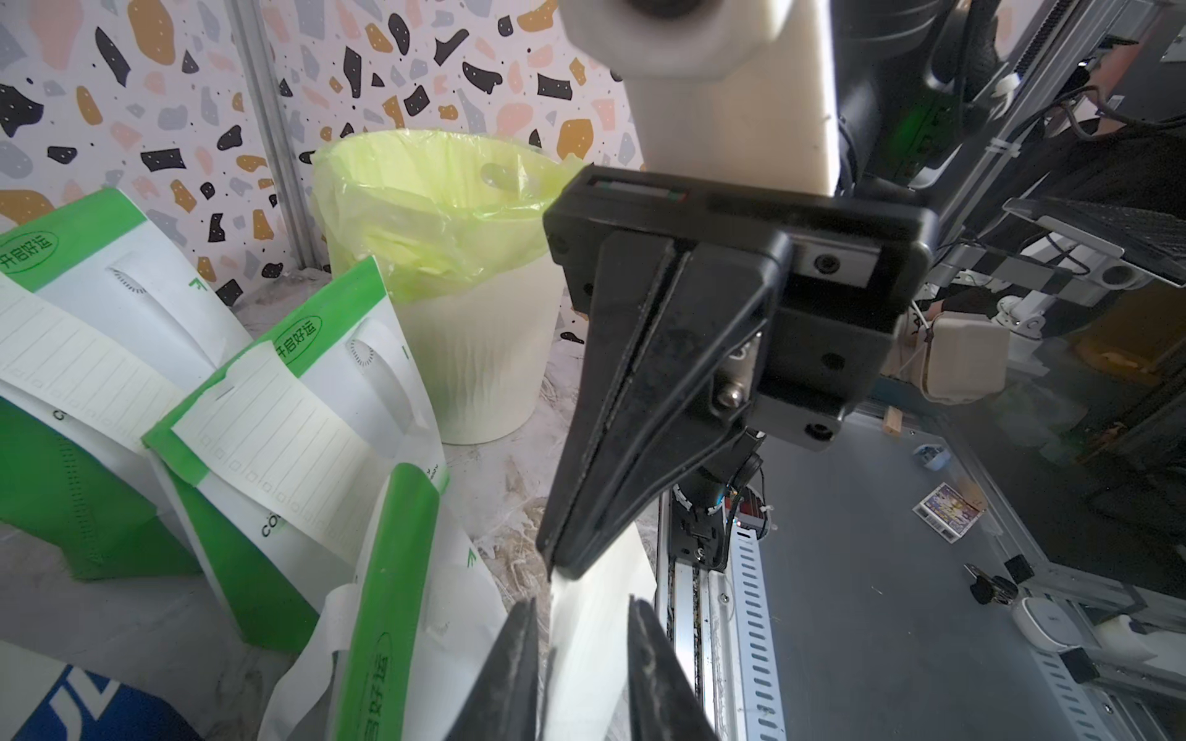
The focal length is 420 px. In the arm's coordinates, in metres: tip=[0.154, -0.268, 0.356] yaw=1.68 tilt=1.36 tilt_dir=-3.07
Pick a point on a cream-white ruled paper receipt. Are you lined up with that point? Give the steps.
Cream-white ruled paper receipt: at (261, 430)
Where the gripper would land if lowered straight down: (583, 629)
Gap right in the picture ~ -0.172 m
Gap up in the picture ~ 0.130 m
Picture right, in the arm's axes = (cos(yaw), sin(yaw)) = (cos(1.68), sin(1.68)) = (-0.109, 0.994)
Picture up, in the arm's axes = (-sin(yaw), cos(yaw)) = (-0.994, -0.109)
Move = gap right * picture right + gap up * picture up = -0.172 * (-0.109, 0.994) + 0.130 * (-0.994, -0.109) = (-0.110, -0.185) m
Target = tip + move = (0.154, -0.268) + (-0.110, -0.185) = (0.044, -0.453) m
Distance to move = sqrt((-0.110)**2 + (-0.185)**2) = 0.215 m
Lined up (within 0.02 m)? 0.215 >= 0.02, so no
